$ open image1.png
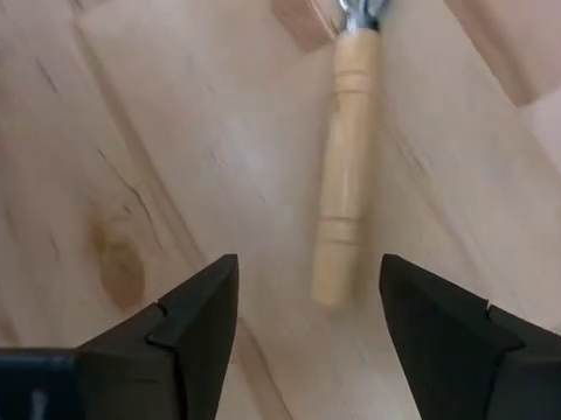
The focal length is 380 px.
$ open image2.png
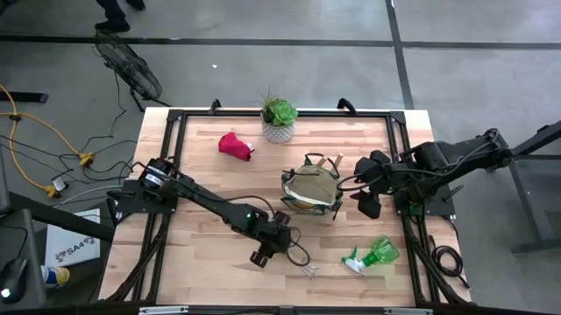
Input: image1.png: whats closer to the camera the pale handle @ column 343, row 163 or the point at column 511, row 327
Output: point at column 511, row 327
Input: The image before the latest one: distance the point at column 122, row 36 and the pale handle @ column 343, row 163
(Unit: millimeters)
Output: 102
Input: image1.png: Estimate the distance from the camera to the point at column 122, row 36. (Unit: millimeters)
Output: 151
